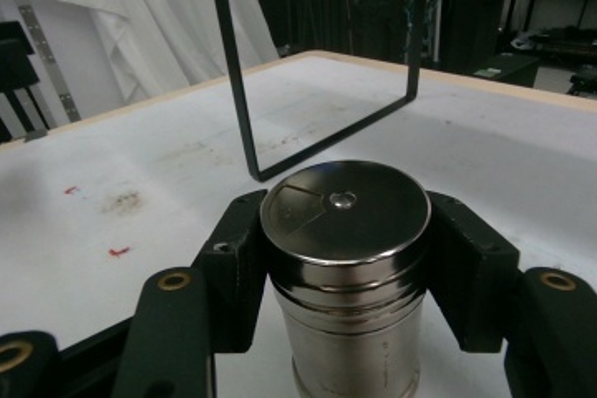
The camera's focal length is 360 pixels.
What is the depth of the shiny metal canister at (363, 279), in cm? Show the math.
True size: about 3.2 cm
Edge pixels: (271, 279), (423, 279)
Size in pixels = 423 - 271 = 152 px
Distance from the camera = focal length * true size / size in pixels = 360 * 3.2 / 152 = 7.6 cm
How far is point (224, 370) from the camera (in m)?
0.142
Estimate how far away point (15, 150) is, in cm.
33.5
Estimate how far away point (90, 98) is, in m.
1.512
